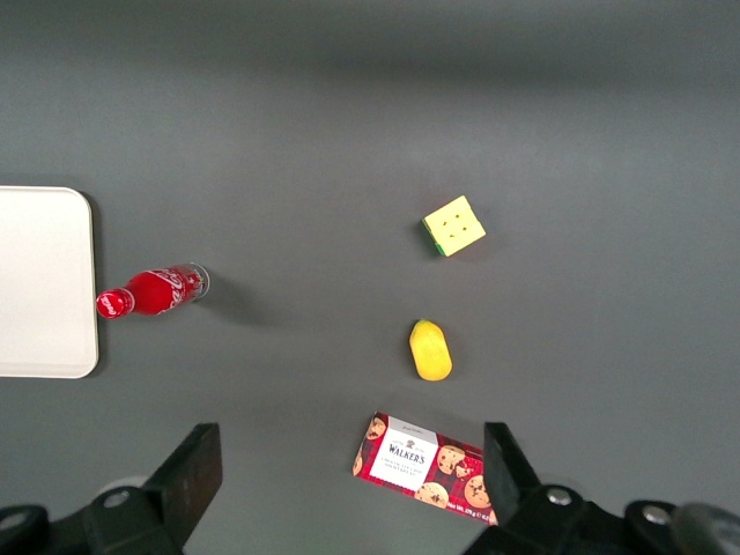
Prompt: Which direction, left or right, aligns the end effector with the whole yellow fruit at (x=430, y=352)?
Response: right

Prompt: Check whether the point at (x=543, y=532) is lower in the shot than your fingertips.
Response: yes

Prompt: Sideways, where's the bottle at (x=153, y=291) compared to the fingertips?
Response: 9.4 inches left

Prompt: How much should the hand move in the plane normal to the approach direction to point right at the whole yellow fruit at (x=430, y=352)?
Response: 3.1 inches right and 3.8 inches down

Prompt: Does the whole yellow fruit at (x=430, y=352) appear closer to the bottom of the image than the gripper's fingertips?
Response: no

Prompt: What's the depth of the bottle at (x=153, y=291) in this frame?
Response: 19.4 inches

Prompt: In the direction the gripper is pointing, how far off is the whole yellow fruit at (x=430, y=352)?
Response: 16.5 inches

